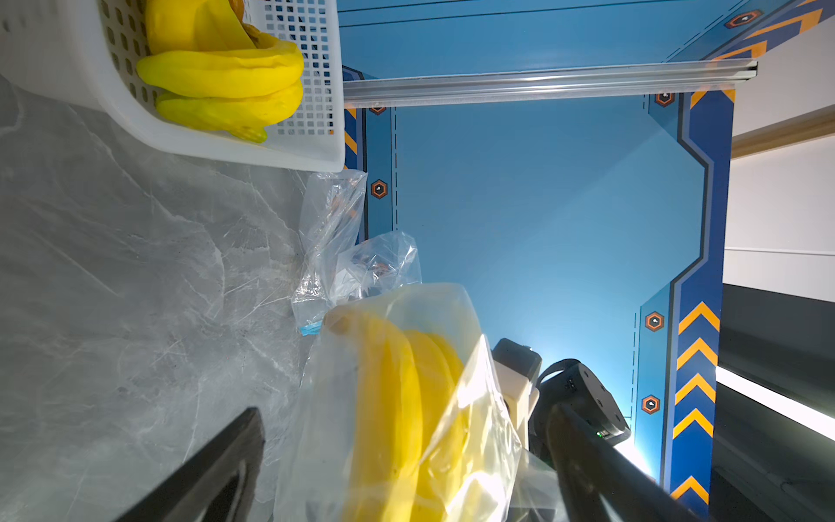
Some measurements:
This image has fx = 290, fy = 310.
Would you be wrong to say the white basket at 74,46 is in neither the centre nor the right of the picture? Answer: no
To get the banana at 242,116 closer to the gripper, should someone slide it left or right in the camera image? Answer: right
